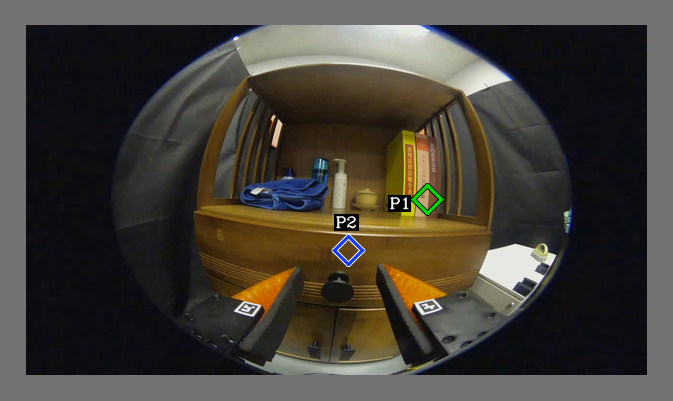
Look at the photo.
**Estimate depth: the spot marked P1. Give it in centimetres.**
40

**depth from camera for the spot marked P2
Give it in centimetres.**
20

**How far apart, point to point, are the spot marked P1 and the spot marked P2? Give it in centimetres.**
32

